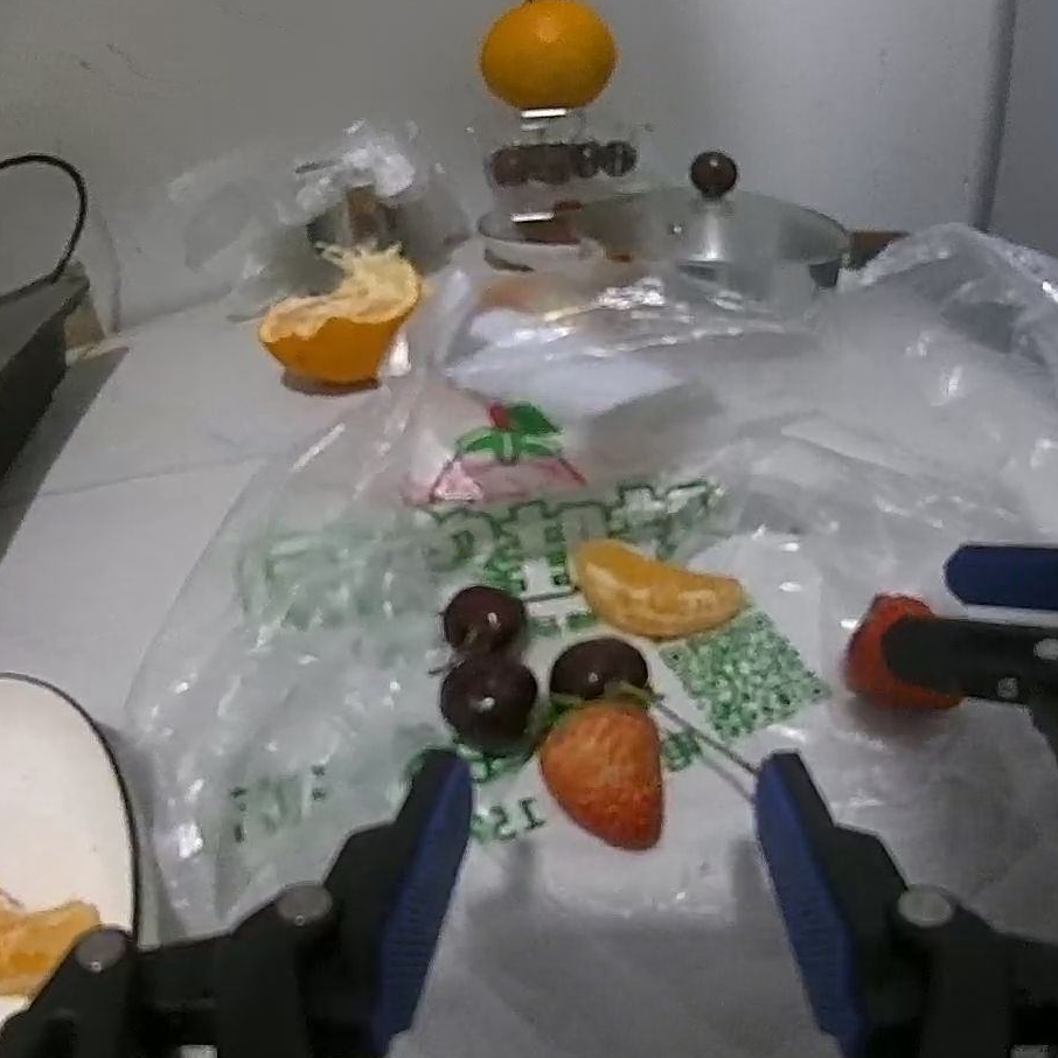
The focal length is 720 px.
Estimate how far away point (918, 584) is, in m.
0.23
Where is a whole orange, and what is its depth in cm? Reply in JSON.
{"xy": [551, 50], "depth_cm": 37.5}
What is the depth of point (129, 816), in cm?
14.5
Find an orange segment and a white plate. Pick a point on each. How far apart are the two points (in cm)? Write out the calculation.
Orange segment: pixel (648, 599), depth ≈ 22.8 cm
White plate: pixel (32, 794), depth ≈ 16.9 cm
Difference in the image plane ≈ 21.0 cm
Depth difference = 22.8 - 16.9 = 5.9 cm
Straight-line distance = √(difference in the image plane² + depth difference²) = √(21.0² + 5.9²) = 21.8 cm
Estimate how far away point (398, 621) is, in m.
0.23
